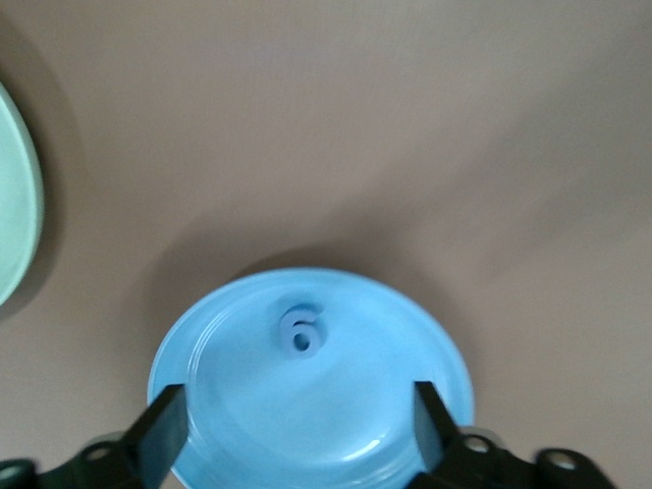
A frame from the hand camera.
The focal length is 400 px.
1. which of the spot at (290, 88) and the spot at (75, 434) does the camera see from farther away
The spot at (75, 434) is further.
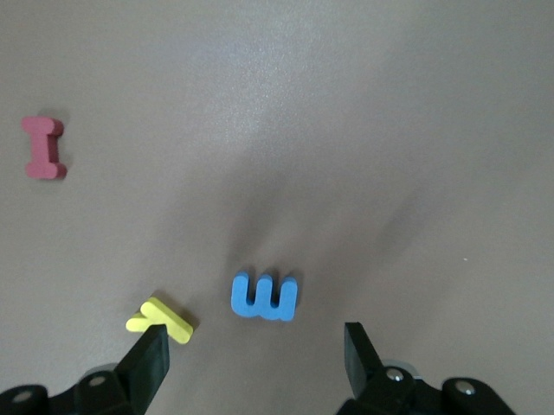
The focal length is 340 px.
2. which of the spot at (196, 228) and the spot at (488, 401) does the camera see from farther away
The spot at (196, 228) is further.
